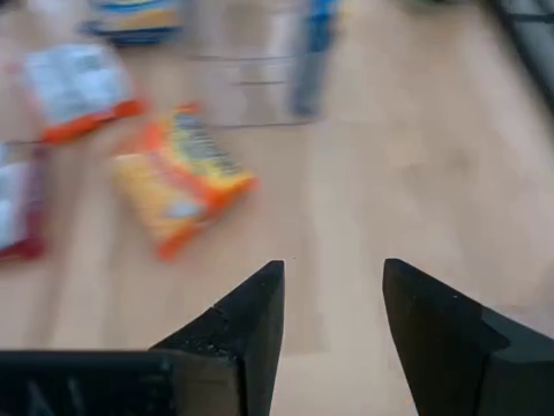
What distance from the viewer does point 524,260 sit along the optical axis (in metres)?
0.34

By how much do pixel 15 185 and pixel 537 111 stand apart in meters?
0.57

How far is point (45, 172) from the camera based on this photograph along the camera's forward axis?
390mm

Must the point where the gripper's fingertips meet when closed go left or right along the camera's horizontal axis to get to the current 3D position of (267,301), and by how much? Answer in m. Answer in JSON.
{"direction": "left", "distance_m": 0.019}

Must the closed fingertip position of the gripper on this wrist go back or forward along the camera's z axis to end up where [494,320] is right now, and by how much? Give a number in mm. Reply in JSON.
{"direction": "back", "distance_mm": 42}

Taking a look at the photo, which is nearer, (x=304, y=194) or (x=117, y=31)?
(x=304, y=194)

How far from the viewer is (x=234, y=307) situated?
0.07 metres

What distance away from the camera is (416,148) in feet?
1.35

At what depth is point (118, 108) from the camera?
42.9 centimetres

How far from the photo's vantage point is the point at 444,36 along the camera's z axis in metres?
0.50

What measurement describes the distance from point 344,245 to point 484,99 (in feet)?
0.88

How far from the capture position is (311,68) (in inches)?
14.51

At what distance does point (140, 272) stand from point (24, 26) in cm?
41.8

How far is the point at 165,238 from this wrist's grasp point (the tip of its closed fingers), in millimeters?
261

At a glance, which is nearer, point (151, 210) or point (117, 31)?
point (151, 210)

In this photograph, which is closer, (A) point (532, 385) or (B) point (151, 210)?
(A) point (532, 385)

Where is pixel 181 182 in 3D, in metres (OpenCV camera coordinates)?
(-0.089, -0.024, 0.359)

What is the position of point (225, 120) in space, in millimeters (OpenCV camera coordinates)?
(-59, -100, 436)

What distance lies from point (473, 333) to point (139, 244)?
34.5 cm

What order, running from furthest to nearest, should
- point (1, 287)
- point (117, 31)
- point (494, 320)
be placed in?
point (117, 31) → point (1, 287) → point (494, 320)

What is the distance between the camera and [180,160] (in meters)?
0.37

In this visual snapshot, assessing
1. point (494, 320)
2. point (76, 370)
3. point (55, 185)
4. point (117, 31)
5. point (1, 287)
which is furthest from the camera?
point (117, 31)

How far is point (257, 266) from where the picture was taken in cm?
35.0

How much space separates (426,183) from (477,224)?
0.215 ft

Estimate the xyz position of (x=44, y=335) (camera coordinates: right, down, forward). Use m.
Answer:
(-0.197, 0.108, 0.325)

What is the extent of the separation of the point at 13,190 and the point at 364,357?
0.35 m

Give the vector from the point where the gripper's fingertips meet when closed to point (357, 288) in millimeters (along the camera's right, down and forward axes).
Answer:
(57, 54, 229)
